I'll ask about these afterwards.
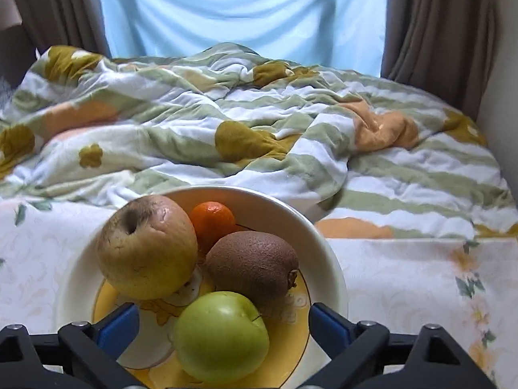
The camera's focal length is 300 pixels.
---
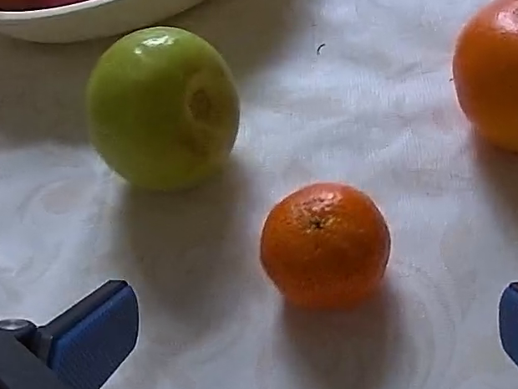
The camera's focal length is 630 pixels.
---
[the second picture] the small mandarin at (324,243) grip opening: 0.035m
